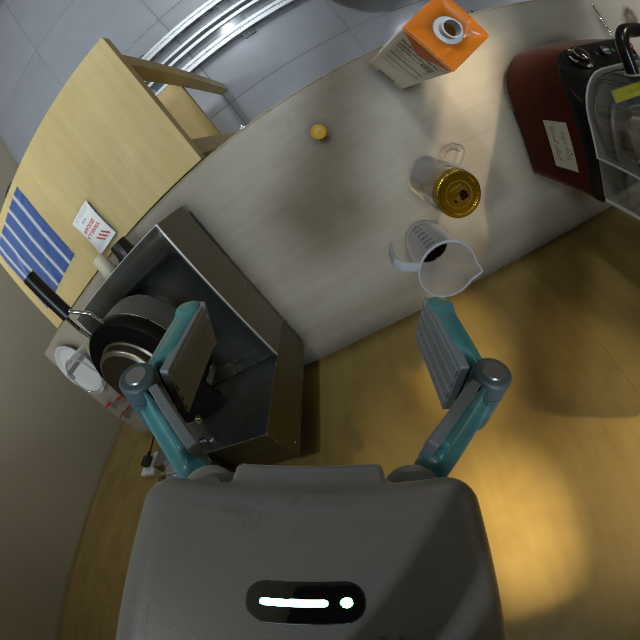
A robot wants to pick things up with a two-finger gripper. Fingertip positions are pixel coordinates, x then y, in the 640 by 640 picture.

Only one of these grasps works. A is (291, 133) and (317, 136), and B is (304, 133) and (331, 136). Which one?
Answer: B

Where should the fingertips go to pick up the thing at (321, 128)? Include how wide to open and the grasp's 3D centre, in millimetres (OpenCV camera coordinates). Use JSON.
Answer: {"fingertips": [[303, 130], [333, 134]], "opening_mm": 49, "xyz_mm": [-2, -305, 428]}

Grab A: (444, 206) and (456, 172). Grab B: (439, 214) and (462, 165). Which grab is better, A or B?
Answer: B

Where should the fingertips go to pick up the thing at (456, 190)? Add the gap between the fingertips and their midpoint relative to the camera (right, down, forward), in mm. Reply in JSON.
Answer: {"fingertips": [[435, 214], [463, 163]], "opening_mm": 90, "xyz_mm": [189, -191, 387]}

